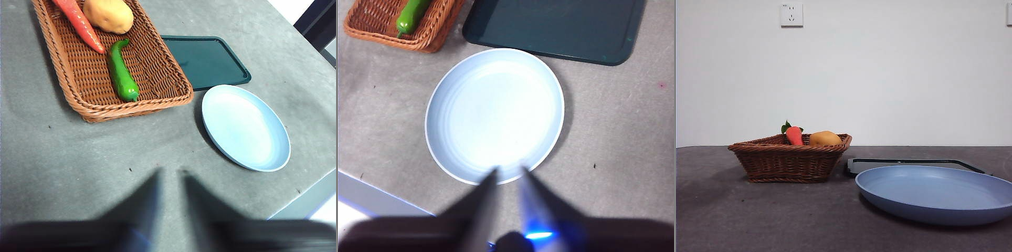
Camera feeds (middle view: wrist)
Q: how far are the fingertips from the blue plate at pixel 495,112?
The gap is 234 mm.
